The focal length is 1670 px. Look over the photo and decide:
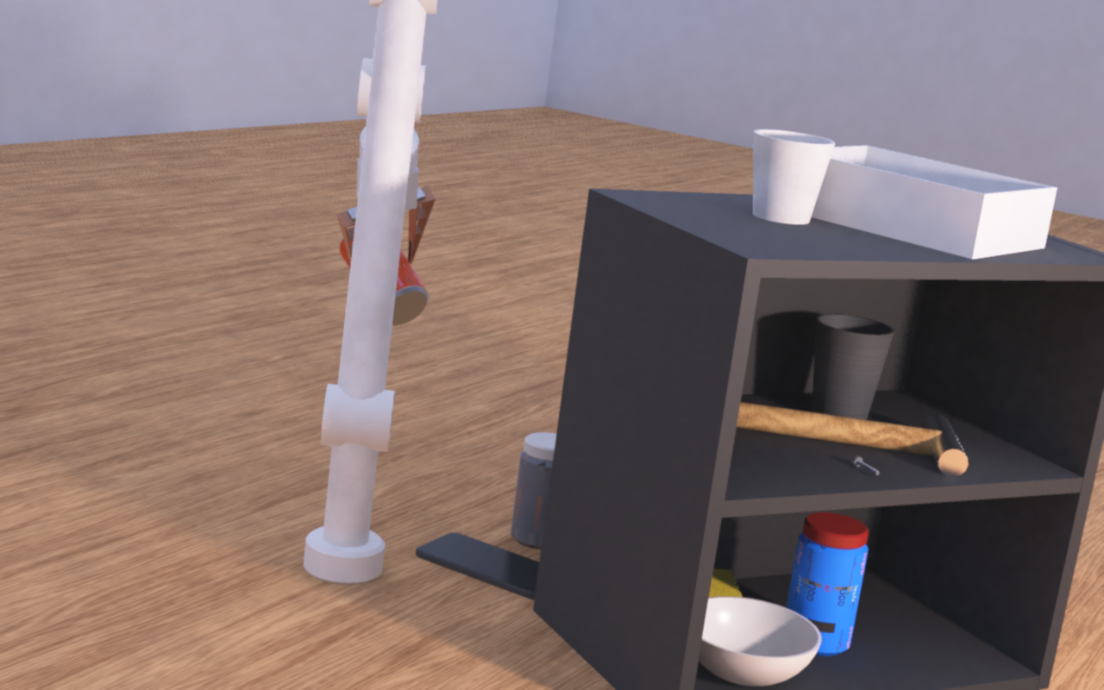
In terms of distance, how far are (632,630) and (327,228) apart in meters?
1.940

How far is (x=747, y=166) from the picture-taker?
15.981ft

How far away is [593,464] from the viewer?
156.3cm

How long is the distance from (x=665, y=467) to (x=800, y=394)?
340 mm

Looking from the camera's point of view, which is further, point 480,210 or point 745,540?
point 480,210

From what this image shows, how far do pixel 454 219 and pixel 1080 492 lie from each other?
2.135 m

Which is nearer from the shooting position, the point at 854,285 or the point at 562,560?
the point at 562,560

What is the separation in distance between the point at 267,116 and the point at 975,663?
3.195 metres

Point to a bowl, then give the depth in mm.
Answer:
(755, 637), 1606 mm

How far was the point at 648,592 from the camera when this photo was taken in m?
1.479

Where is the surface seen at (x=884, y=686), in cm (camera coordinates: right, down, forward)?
(31.3, 32.1, 157.5)

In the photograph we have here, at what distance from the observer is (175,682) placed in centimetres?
143.9

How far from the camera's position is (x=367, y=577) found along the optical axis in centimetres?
168.5

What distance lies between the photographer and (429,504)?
1.925 meters

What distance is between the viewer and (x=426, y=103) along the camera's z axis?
5.071 meters

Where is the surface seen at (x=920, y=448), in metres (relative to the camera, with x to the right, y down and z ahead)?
(0.348, 0.098, 1.580)

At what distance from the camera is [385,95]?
1.649 metres

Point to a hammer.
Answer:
(862,433)

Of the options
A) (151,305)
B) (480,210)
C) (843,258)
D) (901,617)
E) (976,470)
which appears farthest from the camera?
(480,210)
